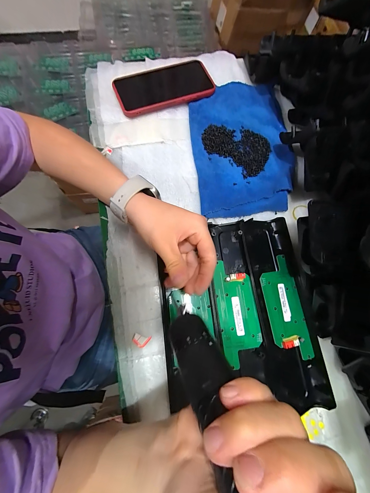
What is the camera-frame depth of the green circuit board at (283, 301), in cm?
26.6
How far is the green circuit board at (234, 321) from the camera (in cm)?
26.4
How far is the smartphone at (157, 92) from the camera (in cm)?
33.9
